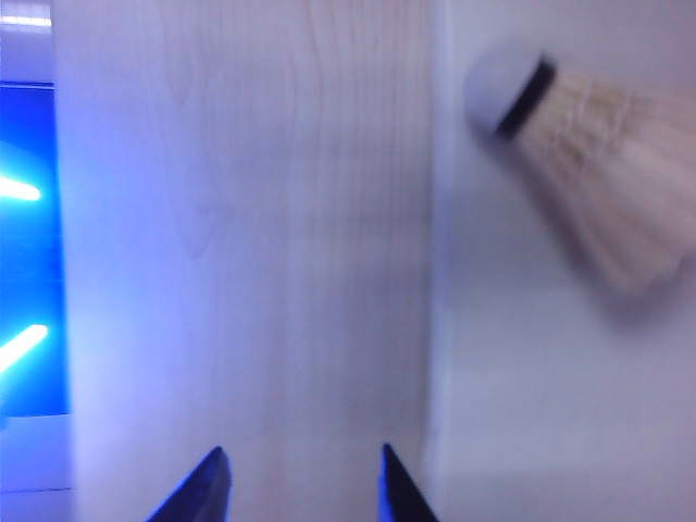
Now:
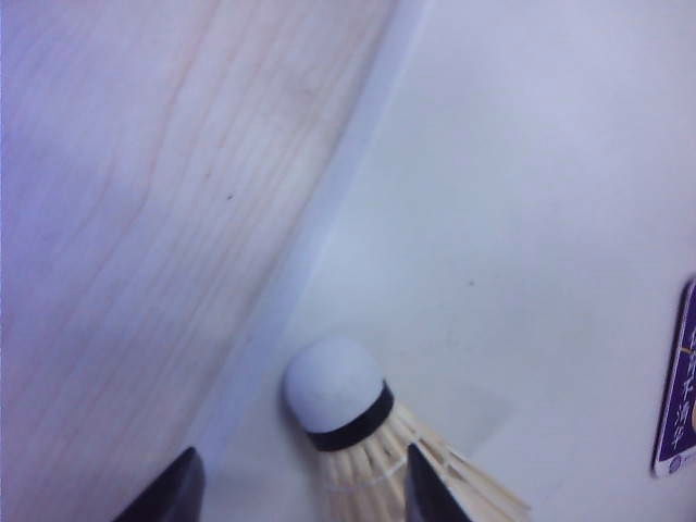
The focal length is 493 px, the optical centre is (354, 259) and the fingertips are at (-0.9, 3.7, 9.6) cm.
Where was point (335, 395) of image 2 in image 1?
[499, 83]
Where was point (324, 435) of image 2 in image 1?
[507, 120]
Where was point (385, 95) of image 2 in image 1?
out of view
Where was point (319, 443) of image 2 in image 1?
[507, 131]
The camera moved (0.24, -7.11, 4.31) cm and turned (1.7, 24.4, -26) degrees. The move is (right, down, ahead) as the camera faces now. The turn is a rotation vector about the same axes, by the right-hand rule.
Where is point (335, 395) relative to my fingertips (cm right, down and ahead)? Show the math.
Same point in image 1: (499, 83)
Lens distortion: small
Without the rotation = (499, 83) rotated by (-1.7, -24.4, 26) degrees = (346, 139)
Shift in y = 139 - 395 = -256 px
Pixels from centre = 139 - 259 = -120 px
Depth = (focal length · move down - pixels from centre · move ahead) / shift = (493 · (-7.11) - (-120) · 4.31) / (-256) = (-3505.23 - (-517.2)) / (-256) = -2988.03 / (-256) = 11.7 cm
Right of the camera = (x - centre x) · depth / focal length = (335 - 354) · 11.7 / 493 = -0.5 cm
Down from the camera = (y - centre y) · depth / focal length = (395 - 259) · 11.7 / 493 = 3.2 cm
Offset = (right, down, depth) - fingertips = (-0.5, 3.2, 11.7) - (-0.9, 3.7, 9.6) = (0.4, -0.5, 2.1) cm
Between the fingers? no
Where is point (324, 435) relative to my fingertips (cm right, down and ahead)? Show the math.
Same point in image 1: (507, 120)
Lens distortion: small
Without the rotation = (507, 120) rotated by (-1.7, -24.4, 26) degrees = (338, 173)
Shift in y = 173 - 435 = -262 px
Pixels from centre = 173 - 259 = -86 px
Depth = (focal length · move down - pixels from centre · move ahead) / shift = (493 · (-7.11) - (-86) · 4.31) / (-262) = (-3505.23 - (-370.66)) / (-262) = -3134.57 / (-262) = 12.0 cm
Right of the camera = (x - centre x) · depth / focal length = (324 - 354) · 12.0 / 493 = -0.7 cm
Down from the camera = (y - centre y) · depth / focal length = (435 - 259) · 12.0 / 493 = 4.3 cm
Offset = (right, down, depth) - fingertips = (-0.7, 4.3, 12.0) - (-0.9, 3.7, 9.6) = (0.2, 0.6, 2.4) cm
Between the fingers? no
